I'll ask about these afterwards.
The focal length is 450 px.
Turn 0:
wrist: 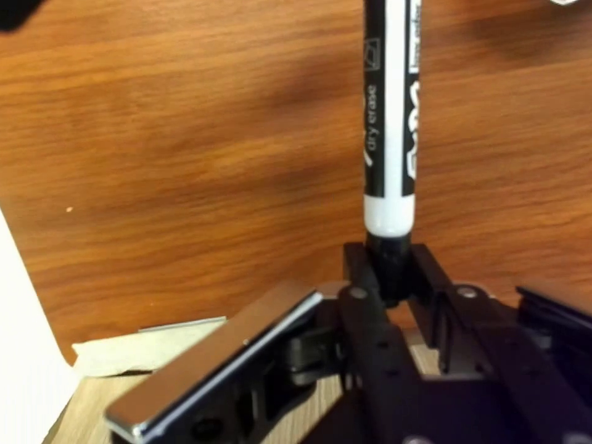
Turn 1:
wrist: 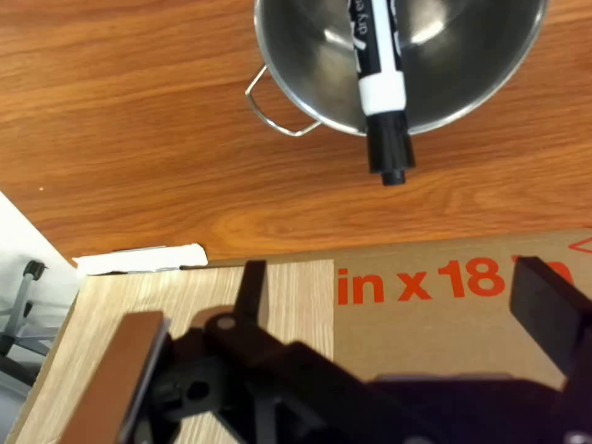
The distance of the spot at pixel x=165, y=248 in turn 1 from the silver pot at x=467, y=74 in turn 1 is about 26cm.
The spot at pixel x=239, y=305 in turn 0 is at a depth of 24cm.
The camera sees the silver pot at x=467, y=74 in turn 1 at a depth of 19cm.
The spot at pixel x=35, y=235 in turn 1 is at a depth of 154cm.
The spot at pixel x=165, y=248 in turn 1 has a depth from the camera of 36cm.
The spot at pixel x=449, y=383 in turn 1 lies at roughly 9cm from the camera.
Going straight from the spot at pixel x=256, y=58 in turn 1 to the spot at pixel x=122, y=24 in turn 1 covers 7cm.
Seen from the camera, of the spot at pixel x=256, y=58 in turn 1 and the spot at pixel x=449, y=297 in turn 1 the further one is the spot at pixel x=449, y=297 in turn 1.
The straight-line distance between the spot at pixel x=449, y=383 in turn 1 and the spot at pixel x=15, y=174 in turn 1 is 32cm.
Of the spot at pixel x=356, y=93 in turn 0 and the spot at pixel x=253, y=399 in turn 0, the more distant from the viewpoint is the spot at pixel x=356, y=93 in turn 0.
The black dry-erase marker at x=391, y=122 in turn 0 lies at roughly 13cm from the camera.
